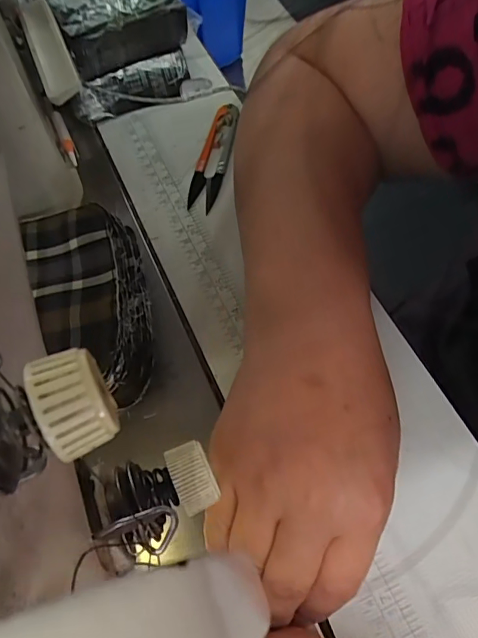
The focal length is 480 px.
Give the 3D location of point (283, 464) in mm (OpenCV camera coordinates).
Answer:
(17, 57, 186)

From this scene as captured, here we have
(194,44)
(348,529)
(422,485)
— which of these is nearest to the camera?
(348,529)

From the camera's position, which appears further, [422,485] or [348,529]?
[422,485]

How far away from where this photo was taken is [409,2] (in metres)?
0.257

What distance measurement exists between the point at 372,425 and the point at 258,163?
180 mm

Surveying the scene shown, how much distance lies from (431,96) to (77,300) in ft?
0.752

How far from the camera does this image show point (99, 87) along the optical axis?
0.376 meters

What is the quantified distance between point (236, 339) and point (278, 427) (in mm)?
118

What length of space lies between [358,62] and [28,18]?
0.791 feet

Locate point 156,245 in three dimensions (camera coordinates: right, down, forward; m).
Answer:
(-0.058, -0.052, 0.338)

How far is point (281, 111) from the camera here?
0.291m

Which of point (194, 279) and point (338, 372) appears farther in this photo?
point (194, 279)

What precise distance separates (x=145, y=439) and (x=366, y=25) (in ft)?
0.959

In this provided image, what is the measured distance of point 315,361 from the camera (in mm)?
205

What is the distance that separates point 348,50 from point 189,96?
147 mm

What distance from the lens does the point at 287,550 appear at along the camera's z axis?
19.1cm

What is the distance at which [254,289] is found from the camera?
24.1 centimetres

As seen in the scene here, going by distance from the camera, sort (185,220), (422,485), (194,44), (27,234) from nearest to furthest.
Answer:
(422,485)
(27,234)
(185,220)
(194,44)

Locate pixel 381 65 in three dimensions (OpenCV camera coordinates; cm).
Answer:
(9.3, -16.6, 31.3)

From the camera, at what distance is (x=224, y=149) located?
376 mm

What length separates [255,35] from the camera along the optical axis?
80.7 cm

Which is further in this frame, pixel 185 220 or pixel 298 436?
pixel 185 220

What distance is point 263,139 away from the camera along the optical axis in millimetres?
295
